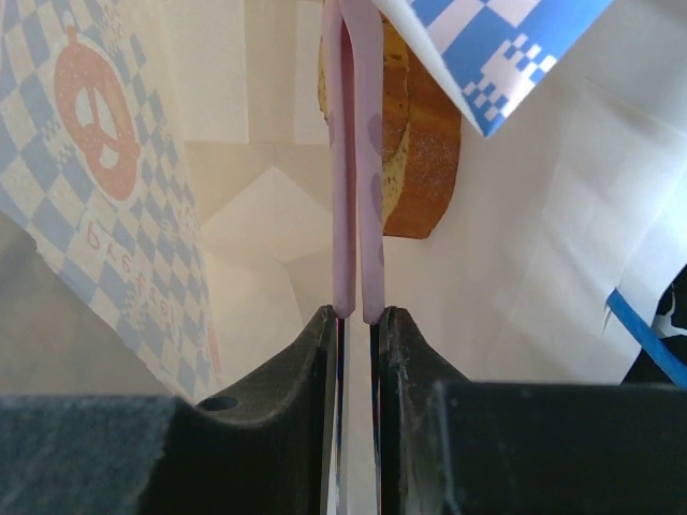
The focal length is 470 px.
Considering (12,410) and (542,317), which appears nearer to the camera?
(12,410)

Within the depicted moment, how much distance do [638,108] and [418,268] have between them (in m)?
0.168

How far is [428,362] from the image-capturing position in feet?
0.311

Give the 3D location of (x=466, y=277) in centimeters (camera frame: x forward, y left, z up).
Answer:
(20.1, -5.4, -0.9)

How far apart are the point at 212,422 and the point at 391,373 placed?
0.177ft

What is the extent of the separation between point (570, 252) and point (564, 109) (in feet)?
0.137

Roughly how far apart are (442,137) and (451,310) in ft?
0.263

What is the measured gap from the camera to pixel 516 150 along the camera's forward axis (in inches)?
6.17

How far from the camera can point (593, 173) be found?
11.9 centimetres

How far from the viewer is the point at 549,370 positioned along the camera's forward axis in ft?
0.466

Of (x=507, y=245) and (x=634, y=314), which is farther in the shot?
(x=507, y=245)

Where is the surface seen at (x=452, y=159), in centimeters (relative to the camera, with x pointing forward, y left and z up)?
(20.3, -4.8, 4.4)

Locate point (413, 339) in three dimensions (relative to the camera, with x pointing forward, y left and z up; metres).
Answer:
(0.110, -0.017, -0.020)

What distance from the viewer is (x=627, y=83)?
106mm

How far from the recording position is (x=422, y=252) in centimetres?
25.8

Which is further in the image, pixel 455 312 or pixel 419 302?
pixel 419 302

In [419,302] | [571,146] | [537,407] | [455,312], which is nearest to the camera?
[537,407]

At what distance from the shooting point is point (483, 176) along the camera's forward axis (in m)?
0.181

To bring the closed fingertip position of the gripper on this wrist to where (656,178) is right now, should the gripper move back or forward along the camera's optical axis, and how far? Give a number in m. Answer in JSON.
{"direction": "back", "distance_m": 0.050}

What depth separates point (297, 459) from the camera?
63 mm

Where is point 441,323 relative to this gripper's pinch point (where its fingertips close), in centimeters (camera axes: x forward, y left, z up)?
(8.3, -4.4, -1.5)

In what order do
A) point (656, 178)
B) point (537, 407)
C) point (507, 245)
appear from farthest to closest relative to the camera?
point (507, 245) > point (656, 178) > point (537, 407)

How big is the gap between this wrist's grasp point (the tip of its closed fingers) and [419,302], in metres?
0.123

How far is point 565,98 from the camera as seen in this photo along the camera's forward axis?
130mm

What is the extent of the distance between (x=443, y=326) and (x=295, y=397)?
0.543ft

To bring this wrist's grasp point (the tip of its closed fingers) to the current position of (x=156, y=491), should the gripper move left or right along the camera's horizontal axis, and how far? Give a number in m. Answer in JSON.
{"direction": "left", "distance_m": 0.019}
